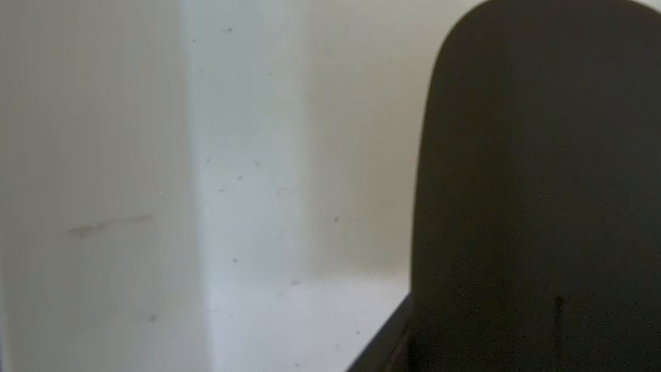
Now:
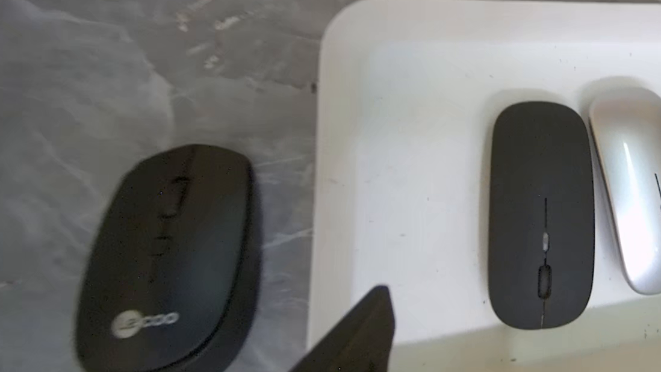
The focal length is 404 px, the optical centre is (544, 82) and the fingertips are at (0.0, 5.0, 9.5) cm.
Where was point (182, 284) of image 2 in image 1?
out of view
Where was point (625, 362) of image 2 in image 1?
out of view
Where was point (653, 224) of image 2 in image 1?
out of view
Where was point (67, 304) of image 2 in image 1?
out of view
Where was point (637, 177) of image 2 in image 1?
out of view
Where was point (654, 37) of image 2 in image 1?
out of view
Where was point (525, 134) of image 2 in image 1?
[517, 73]
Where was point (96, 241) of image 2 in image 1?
out of view
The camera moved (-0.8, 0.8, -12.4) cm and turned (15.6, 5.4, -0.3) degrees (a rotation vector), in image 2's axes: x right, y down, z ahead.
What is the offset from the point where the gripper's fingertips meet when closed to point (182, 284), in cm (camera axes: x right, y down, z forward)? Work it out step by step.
In image 1: out of view, so can't triangulate
Depth ≈ 16.6 cm
Right of the camera ≈ -14.9 cm
Down from the camera ≈ 7.8 cm
Offset = (right, down, depth) - fingertips = (-14.9, 7.8, 16.6) - (0.0, 5.0, 9.5) = (-14.9, 2.8, 7.1) cm
Between the fingers? no
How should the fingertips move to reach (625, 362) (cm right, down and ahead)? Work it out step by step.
In image 1: out of view, so can't triangulate
Depth ≈ 21.8 cm
Right of the camera ≈ 4.4 cm
Down from the camera ≈ 14.2 cm
Offset = (right, down, depth) - fingertips = (4.4, 14.2, 21.8) - (0.0, 5.0, 9.5) = (4.4, 9.2, 12.3) cm
Between the fingers? no
